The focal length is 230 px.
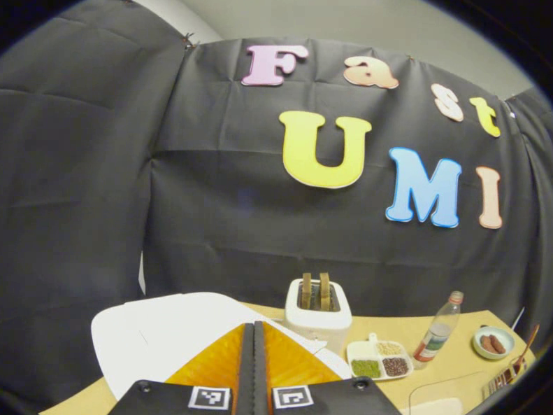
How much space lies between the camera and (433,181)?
696mm

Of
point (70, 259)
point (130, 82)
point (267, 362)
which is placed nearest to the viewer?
point (267, 362)

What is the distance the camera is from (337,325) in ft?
1.076

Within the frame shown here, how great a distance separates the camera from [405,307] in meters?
0.693

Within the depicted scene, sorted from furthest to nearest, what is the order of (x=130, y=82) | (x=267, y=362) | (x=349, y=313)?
(x=130, y=82), (x=349, y=313), (x=267, y=362)

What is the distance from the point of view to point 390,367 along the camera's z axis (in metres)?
0.333

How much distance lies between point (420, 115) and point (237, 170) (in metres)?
0.799

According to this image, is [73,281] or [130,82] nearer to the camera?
[73,281]

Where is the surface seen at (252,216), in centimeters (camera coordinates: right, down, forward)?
(-8.6, 3.7, 80.2)

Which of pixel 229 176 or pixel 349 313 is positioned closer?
pixel 349 313

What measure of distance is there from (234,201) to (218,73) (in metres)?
0.722

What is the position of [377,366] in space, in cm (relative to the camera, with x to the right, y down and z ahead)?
(24.9, 39.4, 34.4)

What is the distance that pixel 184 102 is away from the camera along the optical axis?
0.871m

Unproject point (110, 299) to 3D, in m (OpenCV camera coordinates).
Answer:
(-0.689, 0.426, 0.669)

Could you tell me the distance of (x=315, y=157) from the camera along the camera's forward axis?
2.576ft

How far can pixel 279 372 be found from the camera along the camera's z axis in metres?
0.070

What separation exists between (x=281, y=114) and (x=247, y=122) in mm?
136

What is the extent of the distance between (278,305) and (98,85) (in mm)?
1212

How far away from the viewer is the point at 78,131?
49.7 centimetres

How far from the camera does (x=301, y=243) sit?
78.3cm

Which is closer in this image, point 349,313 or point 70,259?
point 349,313

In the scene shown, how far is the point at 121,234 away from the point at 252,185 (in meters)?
0.583

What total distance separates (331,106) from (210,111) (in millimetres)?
502
